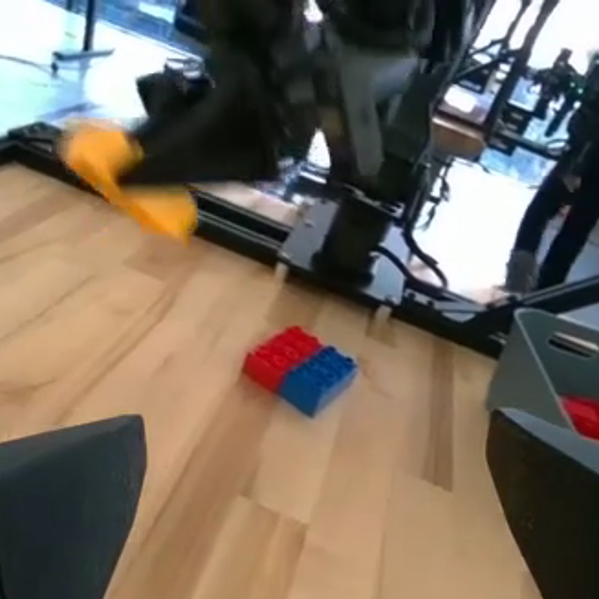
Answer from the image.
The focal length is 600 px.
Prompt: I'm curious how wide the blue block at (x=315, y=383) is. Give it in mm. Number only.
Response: 33

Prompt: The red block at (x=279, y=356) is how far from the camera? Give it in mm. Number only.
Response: 440

